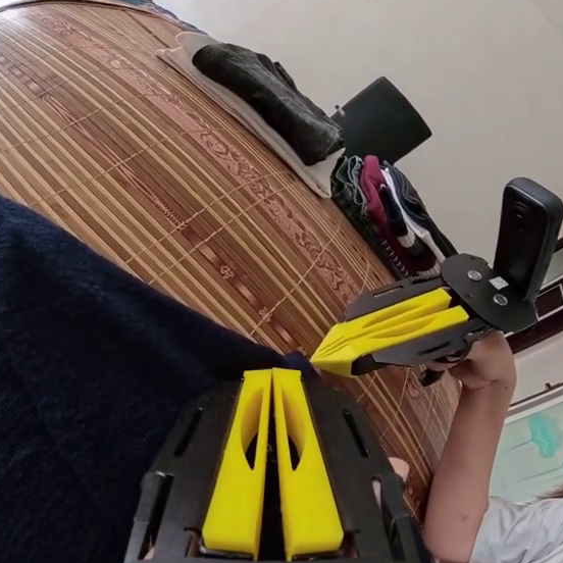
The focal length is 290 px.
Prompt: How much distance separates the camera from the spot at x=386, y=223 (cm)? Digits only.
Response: 61.8

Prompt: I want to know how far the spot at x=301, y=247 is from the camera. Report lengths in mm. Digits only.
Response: 351

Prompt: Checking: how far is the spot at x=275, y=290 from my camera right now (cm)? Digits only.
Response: 29.8

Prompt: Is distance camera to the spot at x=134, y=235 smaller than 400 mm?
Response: yes

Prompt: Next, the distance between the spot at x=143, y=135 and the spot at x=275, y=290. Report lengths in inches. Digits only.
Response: 8.7

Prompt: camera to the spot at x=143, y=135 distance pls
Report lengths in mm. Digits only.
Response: 278

